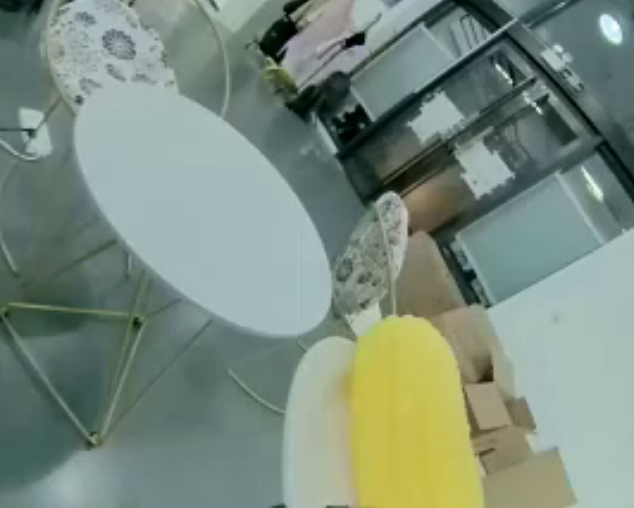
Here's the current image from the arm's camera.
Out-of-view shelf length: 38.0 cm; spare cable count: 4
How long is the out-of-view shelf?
38.0 cm

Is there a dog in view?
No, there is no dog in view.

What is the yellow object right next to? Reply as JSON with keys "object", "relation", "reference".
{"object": "yellow object", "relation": "next to", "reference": "white rounded object"}

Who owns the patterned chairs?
The photo can't show who owns the patterned chairs.

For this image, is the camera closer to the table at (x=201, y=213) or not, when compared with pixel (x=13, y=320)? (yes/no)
yes

